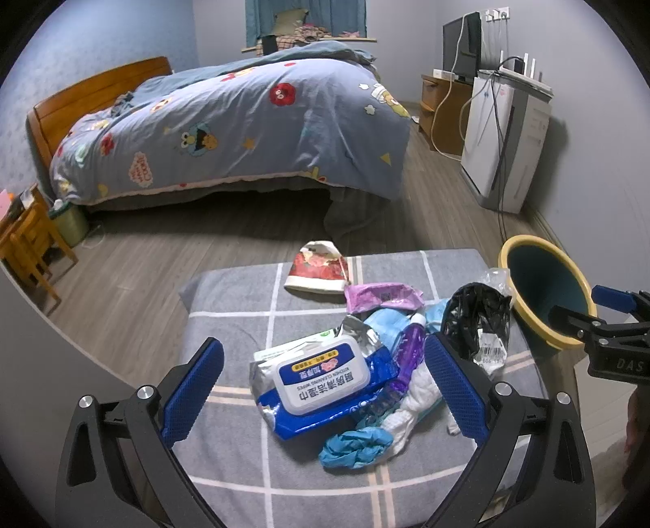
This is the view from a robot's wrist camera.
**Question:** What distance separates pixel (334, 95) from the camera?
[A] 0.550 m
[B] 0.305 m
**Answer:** [A]

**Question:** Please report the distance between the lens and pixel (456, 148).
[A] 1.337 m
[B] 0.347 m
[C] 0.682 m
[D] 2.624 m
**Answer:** [A]

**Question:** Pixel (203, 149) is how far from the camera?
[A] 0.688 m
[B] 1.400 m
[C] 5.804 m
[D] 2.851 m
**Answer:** [A]

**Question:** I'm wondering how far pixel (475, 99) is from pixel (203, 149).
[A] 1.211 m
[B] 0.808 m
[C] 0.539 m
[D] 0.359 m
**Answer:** [A]

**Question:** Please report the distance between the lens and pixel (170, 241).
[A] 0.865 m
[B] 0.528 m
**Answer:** [A]

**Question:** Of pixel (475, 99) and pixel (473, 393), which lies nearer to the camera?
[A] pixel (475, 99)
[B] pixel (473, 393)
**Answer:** [B]

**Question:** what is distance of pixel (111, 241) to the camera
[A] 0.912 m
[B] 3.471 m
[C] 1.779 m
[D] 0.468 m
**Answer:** [A]

